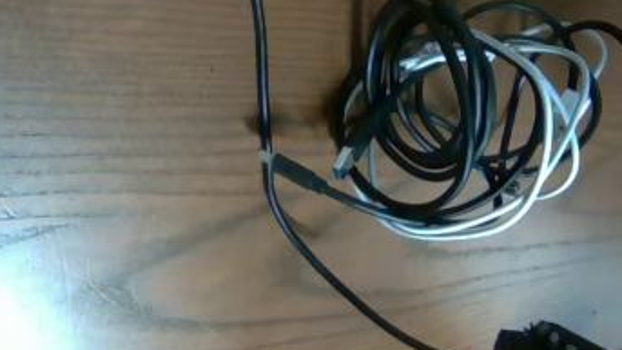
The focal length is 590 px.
Measured from the camera, the spot at pixel (238, 145) is 27.8cm away.
In terms of distance to the camera, between the spot at pixel (46, 24) and the spot at pixel (615, 205) the larger belongs to the spot at pixel (615, 205).
Of the spot at pixel (350, 58) and the spot at pixel (524, 220), the shallower in depth is the spot at pixel (350, 58).
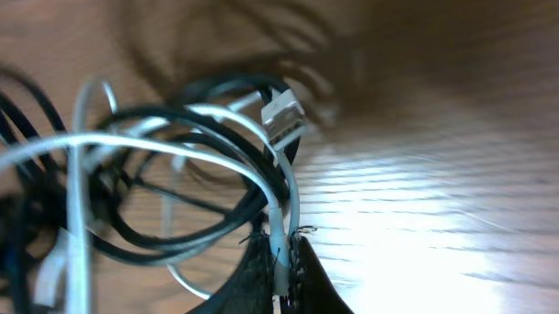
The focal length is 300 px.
Measured from the camera, the spot at pixel (51, 88) is 20.3cm away.
In terms of distance to the camera, between the spot at pixel (485, 228) and the spot at pixel (313, 211) the larger belongs to the spot at pixel (313, 211).
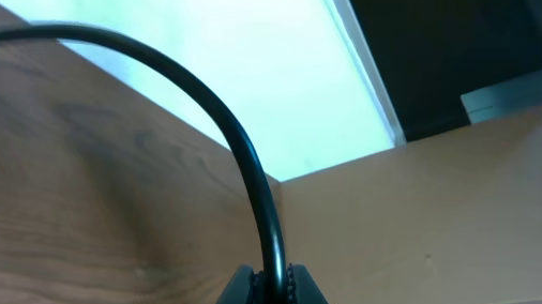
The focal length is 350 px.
Measured from the camera, the spot at pixel (409, 176) is 89.2cm away.
In terms of distance to the camera, between the spot at pixel (251, 6) and the spot at pixel (464, 104) the larger belongs to the spot at pixel (464, 104).
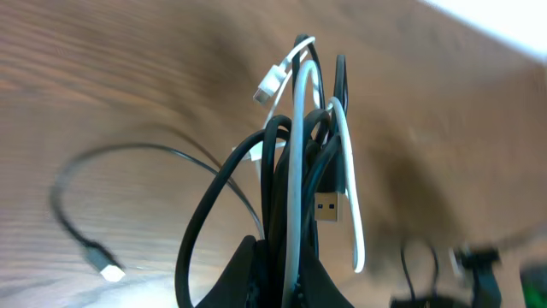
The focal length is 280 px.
Measured from the camera, the spot at pixel (178, 77) is 34.5cm away.
In terms of distance to the camera, between the spot at pixel (132, 115) and the spot at pixel (455, 173) the larger belongs to the spot at pixel (455, 173).
